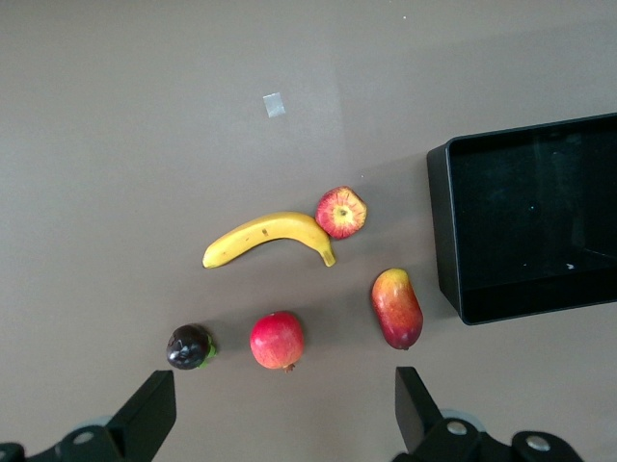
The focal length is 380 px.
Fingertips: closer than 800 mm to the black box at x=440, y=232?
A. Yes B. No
A. Yes
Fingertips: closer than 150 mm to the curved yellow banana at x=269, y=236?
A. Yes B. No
B. No
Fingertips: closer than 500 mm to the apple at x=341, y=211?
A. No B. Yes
B. Yes
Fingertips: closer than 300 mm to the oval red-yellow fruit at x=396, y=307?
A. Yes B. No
B. No
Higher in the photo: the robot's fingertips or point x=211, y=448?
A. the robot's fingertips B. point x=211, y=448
A. the robot's fingertips
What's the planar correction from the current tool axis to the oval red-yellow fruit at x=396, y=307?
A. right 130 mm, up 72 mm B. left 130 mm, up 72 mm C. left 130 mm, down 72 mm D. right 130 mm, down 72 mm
D. right 130 mm, down 72 mm
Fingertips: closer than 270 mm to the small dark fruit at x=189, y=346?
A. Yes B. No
B. No
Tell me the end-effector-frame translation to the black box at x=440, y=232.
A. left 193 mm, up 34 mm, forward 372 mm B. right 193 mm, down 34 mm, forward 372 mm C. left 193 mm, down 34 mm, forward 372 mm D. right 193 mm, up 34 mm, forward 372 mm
D. right 193 mm, up 34 mm, forward 372 mm
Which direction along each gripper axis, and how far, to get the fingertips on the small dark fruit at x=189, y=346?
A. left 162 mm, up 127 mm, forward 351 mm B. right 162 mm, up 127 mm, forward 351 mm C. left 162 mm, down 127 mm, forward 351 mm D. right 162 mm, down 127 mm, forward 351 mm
C. left 162 mm, down 127 mm, forward 351 mm
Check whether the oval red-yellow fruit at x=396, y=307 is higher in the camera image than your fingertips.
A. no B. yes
B. yes
